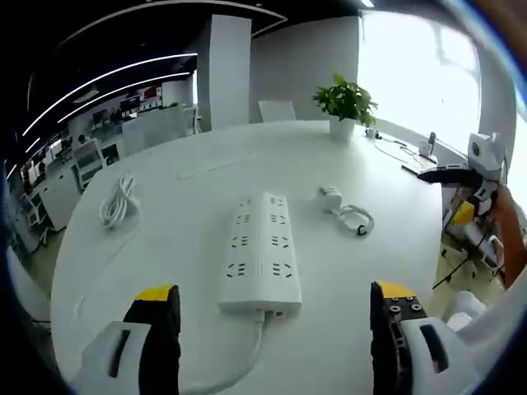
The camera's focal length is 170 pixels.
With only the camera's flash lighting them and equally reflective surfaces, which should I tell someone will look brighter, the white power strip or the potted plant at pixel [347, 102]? The white power strip
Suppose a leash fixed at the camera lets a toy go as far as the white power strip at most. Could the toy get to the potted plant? No
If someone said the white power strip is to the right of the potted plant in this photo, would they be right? No
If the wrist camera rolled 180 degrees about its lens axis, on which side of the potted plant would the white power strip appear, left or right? Right
